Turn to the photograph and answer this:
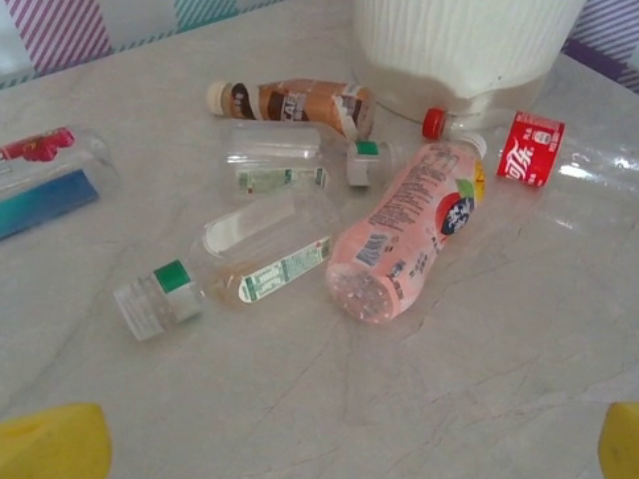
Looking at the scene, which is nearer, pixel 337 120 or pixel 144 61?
pixel 337 120

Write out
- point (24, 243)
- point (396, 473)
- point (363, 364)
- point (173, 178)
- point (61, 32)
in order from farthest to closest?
point (61, 32)
point (173, 178)
point (24, 243)
point (363, 364)
point (396, 473)

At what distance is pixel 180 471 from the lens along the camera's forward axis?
0.319 m

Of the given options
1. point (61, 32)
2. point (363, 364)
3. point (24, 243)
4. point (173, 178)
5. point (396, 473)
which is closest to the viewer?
point (396, 473)

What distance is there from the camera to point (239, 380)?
357 mm

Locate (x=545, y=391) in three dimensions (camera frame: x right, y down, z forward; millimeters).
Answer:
(160, 108, 357)

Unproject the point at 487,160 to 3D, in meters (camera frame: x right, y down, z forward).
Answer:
(0.165, -0.078, 0.499)

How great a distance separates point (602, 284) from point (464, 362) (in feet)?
0.493

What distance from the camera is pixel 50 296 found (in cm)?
39.4

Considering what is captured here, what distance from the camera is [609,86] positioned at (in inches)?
24.13

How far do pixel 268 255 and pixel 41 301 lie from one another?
0.557 feet

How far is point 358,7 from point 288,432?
40.2cm

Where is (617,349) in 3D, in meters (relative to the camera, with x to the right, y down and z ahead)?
(0.228, 0.084, 0.381)

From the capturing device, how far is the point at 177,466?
320 mm

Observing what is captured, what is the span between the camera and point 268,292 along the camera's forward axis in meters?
0.380

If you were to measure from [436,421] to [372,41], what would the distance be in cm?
36.0

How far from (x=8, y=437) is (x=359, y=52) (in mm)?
526

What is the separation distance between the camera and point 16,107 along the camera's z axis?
1.747ft

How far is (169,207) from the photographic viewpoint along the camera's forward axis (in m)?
0.454

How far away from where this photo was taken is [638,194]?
49.1cm

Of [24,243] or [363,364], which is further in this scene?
[24,243]

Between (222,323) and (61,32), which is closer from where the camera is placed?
(222,323)

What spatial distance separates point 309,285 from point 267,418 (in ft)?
0.356
